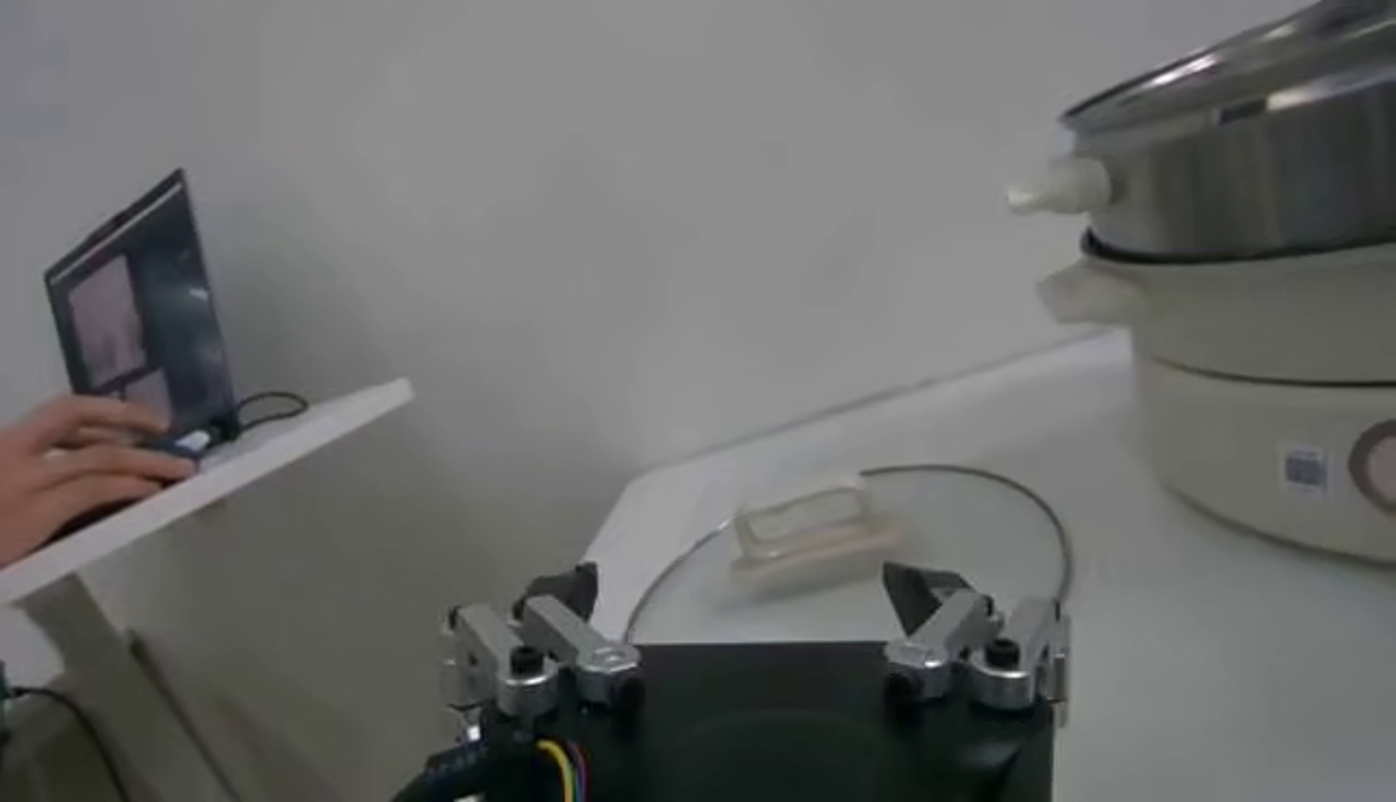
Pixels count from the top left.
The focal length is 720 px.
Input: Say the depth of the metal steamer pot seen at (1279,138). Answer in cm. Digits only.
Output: 26
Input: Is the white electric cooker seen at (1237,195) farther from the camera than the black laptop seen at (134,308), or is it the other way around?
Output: black laptop
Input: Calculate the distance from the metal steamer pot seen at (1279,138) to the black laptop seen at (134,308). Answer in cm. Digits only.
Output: 97
